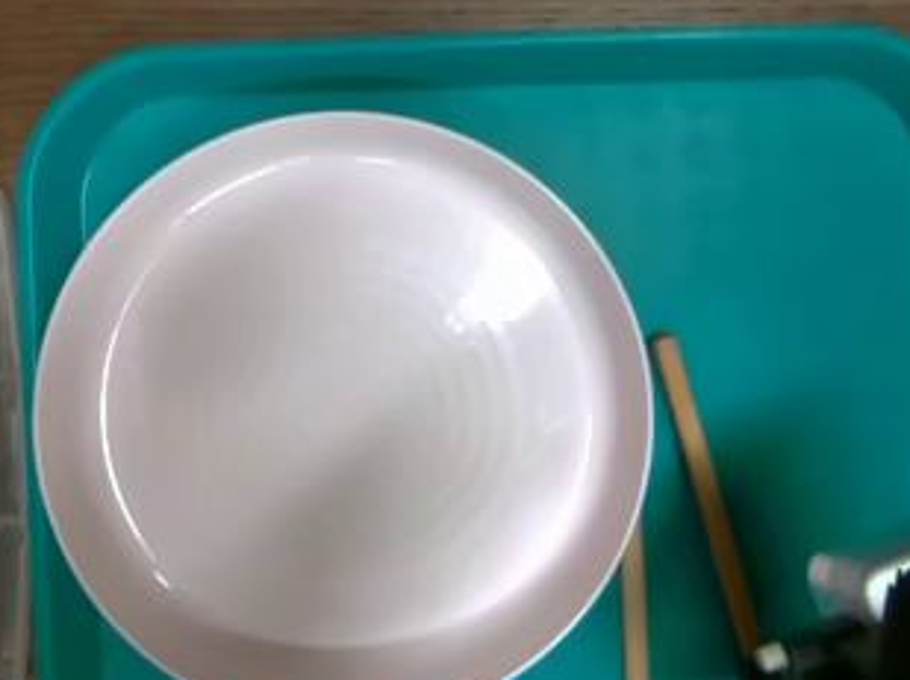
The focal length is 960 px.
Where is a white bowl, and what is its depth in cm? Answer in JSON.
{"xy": [346, 381], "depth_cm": 30.5}
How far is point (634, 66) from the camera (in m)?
0.302
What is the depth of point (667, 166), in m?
0.308
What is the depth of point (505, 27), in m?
0.309
